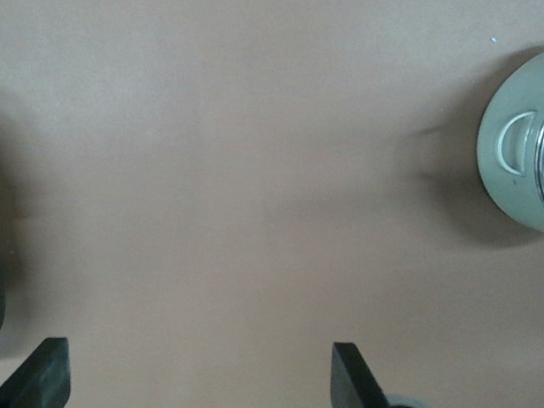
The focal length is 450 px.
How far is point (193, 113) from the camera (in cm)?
60.3
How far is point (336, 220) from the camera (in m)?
0.637
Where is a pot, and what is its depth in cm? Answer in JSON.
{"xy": [536, 147], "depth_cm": 47.8}
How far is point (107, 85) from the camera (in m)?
0.595
